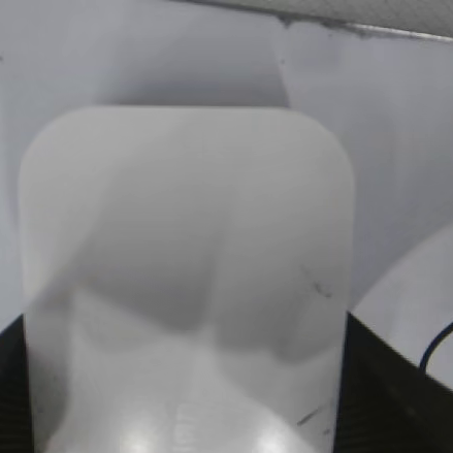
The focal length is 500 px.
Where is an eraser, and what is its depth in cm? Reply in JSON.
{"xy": [186, 259], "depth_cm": 9.2}
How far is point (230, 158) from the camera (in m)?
0.089
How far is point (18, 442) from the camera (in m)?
0.092
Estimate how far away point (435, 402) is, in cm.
7.7
